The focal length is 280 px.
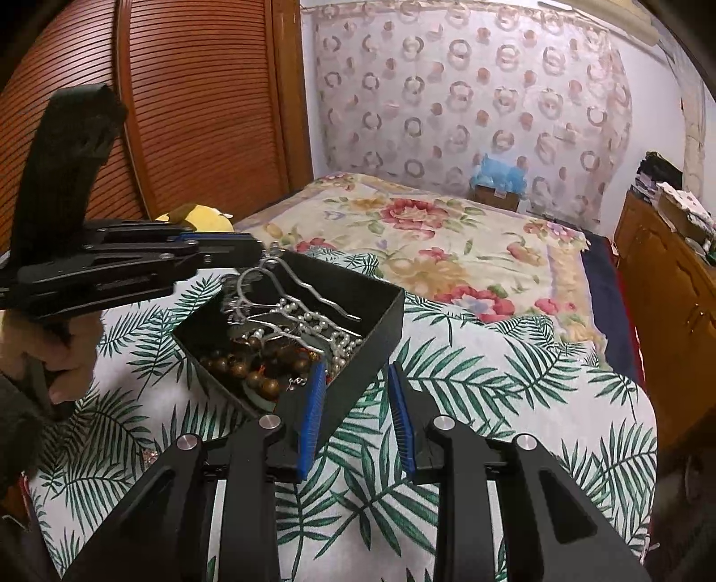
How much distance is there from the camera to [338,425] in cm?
17.4

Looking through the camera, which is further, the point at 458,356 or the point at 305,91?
the point at 305,91

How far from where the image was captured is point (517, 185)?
57.49 inches

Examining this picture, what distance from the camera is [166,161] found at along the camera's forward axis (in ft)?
2.223

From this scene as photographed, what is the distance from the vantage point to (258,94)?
35.20 inches

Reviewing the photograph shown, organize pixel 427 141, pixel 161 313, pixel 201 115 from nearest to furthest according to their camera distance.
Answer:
pixel 161 313 < pixel 201 115 < pixel 427 141

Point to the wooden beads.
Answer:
(251,372)

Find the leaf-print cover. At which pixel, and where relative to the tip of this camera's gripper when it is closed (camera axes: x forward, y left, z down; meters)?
(492, 403), offset (0.047, -0.100, 0.038)

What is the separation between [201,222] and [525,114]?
1888 mm

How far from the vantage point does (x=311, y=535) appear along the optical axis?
11.9 cm

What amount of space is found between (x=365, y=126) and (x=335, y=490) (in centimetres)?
216.9

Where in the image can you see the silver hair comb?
(297, 301)

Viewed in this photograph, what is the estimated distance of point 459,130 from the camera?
4.970 ft

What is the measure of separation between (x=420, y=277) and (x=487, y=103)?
1.506m

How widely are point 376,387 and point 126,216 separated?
3.128 ft

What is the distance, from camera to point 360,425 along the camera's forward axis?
176 millimetres

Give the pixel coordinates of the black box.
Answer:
(381,309)

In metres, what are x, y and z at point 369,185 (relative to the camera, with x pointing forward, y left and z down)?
(1.261, -0.062, -0.567)

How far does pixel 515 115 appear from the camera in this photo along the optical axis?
1257mm

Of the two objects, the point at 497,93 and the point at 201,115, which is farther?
the point at 497,93

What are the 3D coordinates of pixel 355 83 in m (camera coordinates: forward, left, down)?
(1.560, 0.008, -1.601)
